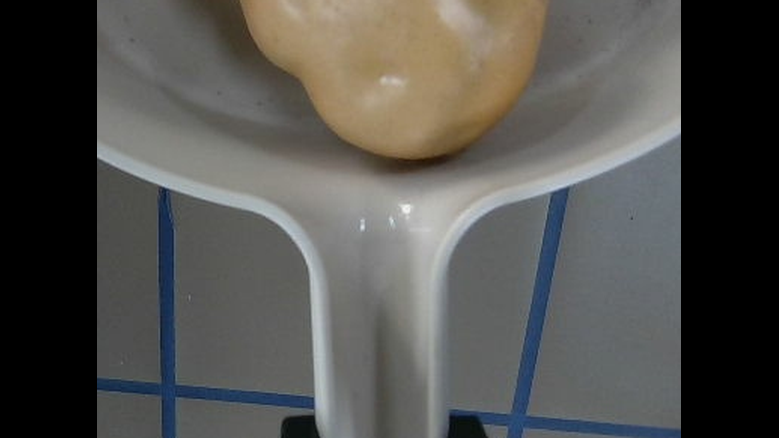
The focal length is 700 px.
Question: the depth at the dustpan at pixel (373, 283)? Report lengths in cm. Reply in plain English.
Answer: Estimated at 15.1 centimeters.

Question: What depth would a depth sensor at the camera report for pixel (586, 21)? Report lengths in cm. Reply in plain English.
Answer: Its depth is about 20.3 centimeters.

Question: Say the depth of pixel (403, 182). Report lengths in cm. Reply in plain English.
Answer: About 15.8 centimeters.

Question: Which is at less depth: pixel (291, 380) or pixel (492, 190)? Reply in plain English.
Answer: That would be pixel (492, 190).

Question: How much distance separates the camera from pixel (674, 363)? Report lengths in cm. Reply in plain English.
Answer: Approximately 47.5 centimeters.

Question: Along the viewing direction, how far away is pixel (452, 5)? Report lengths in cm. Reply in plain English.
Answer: Looks like 14.4 centimeters.

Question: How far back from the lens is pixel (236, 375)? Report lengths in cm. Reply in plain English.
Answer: 47.2 centimeters, roughly.

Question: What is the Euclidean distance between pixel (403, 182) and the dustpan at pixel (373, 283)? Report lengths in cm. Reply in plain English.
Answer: Straight line: 2.4 centimeters.

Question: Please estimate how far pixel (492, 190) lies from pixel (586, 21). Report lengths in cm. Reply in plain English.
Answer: Best guess: 8.2 centimeters.

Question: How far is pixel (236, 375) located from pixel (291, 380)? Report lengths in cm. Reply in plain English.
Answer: Somewhere around 3.8 centimeters.

